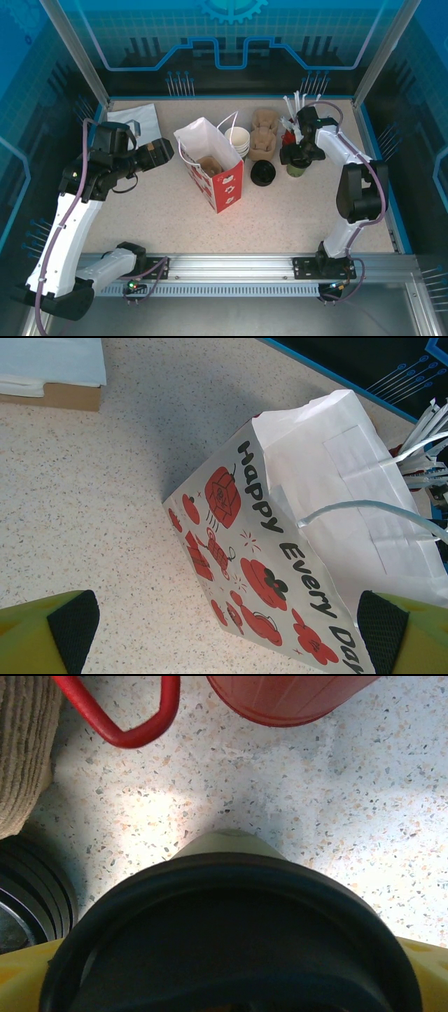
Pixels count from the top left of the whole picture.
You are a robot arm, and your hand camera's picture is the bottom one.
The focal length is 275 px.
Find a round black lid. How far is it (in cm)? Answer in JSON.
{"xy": [231, 935], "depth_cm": 4.9}
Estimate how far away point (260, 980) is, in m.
0.043
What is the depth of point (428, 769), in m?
0.153
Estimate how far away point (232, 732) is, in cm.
14.9
